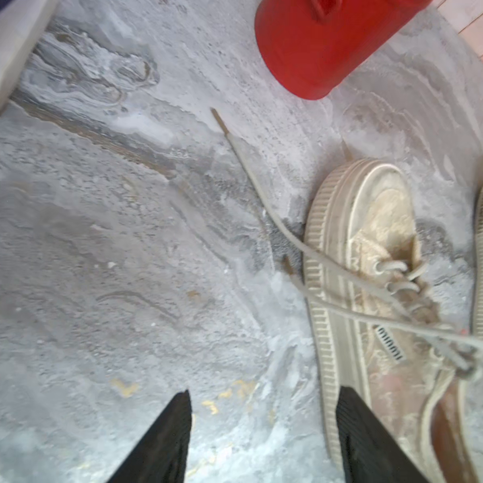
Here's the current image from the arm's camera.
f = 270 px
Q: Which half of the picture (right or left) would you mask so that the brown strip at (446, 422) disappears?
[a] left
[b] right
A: [b] right
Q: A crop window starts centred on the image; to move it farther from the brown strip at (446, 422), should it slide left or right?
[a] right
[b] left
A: [b] left
